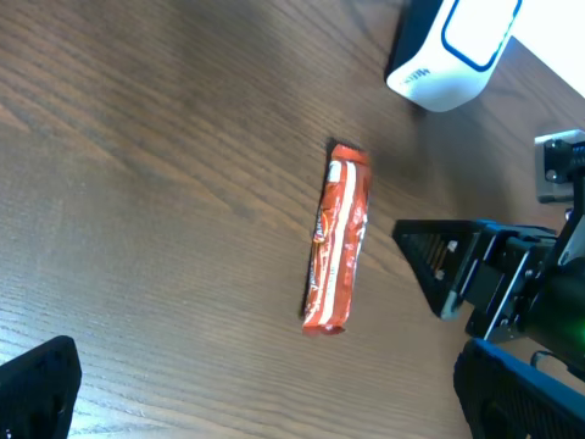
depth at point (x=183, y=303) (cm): 31.4
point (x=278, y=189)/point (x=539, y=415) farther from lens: point (x=278, y=189)
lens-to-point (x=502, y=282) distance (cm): 22.8
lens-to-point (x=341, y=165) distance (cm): 37.4
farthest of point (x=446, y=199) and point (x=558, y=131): point (x=558, y=131)
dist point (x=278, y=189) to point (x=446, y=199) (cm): 21.2
